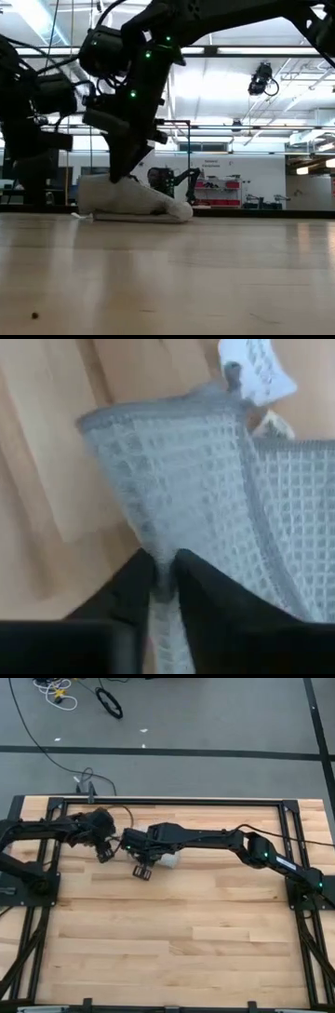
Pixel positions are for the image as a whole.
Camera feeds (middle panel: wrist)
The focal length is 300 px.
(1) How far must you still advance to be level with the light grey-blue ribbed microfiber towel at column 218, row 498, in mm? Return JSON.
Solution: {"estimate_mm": 32}
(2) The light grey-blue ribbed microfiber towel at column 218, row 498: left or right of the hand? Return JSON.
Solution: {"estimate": "right"}
